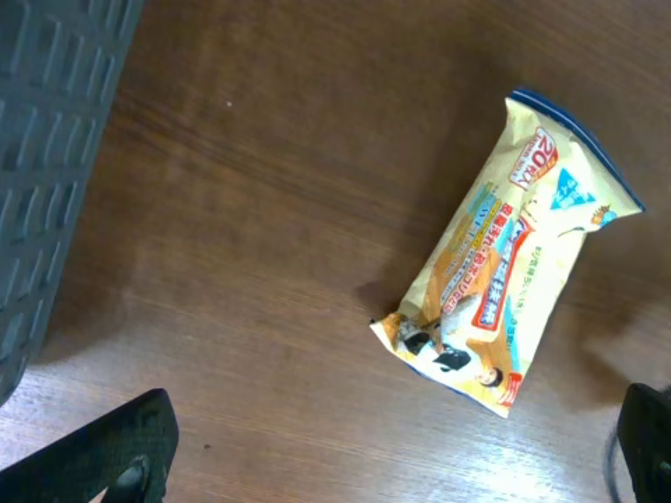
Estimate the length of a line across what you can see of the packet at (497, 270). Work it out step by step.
Real size ≈ 19.8 cm
Edge pixels: (427, 376), (588, 133)
Size in the image = √((588 − 427)² + (376 − 133)²) = 291 px
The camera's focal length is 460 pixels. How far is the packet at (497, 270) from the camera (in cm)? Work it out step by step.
Distance = focal length × real size / size in the image = 460 × 19.8 / 291 = 31.3 cm
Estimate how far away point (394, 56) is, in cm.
31.7
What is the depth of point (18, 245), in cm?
21.8
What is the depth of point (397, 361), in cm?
35.2
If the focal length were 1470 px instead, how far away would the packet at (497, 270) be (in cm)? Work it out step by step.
Distance = focal length × real size / size in the image = 1470 × 19.8 / 291 = 100.0 cm
